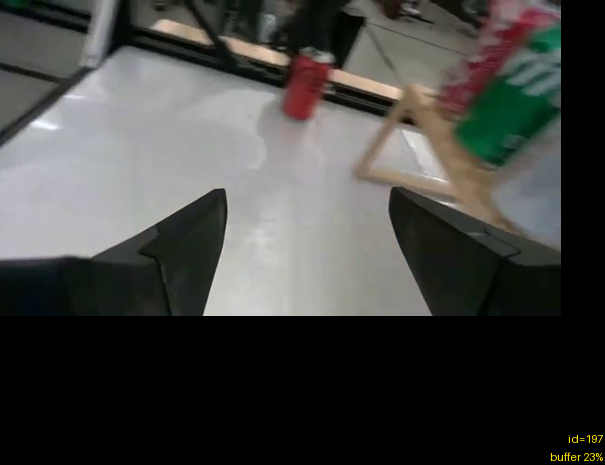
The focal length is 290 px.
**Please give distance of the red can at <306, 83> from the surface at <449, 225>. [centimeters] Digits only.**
43.2

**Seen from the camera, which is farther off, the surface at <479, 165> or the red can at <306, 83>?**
red can at <306, 83>

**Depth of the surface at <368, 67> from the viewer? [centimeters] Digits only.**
321.9

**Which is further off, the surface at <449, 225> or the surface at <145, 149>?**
surface at <145, 149>

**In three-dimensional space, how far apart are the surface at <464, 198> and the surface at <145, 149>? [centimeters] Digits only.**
37.3

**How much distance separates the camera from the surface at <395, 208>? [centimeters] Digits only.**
10.1

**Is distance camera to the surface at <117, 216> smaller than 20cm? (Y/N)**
N

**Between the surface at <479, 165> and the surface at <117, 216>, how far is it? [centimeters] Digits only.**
36.7

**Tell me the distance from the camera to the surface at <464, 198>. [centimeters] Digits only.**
24.2

